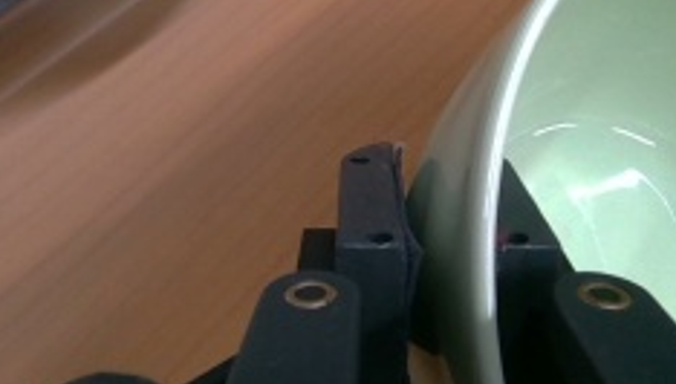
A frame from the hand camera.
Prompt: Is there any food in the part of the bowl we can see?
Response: No, the visible part of the bowl is empty.

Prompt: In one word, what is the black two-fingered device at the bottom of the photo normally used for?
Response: Gripping

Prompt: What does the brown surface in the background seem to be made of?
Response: Wood or wood-look laminate

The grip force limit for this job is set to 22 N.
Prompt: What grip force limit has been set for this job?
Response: 22 N

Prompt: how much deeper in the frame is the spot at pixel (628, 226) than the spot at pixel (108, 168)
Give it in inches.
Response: Roughly 0.8 inches.

